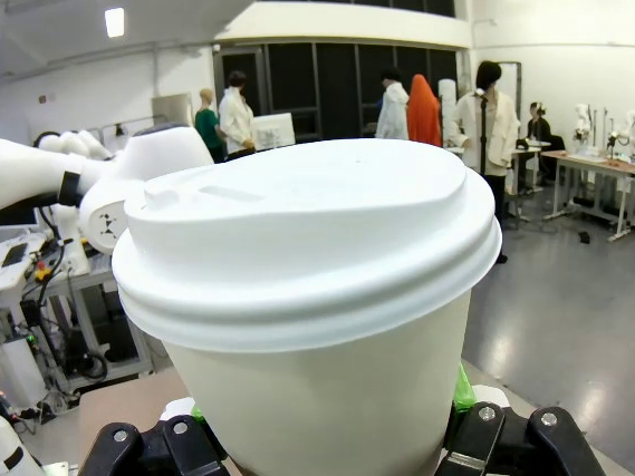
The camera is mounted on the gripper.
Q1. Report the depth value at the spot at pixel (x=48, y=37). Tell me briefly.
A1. Approximately 338cm.

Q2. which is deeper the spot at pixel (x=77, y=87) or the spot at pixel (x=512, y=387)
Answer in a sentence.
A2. The spot at pixel (x=77, y=87) is more distant.

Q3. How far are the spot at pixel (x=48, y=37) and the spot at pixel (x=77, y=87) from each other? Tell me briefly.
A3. Roughly 184cm in a straight line.

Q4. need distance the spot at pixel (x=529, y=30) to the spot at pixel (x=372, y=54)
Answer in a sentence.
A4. They're about 299cm apart.

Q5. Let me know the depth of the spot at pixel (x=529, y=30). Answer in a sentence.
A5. The spot at pixel (x=529, y=30) sits about 595cm away.

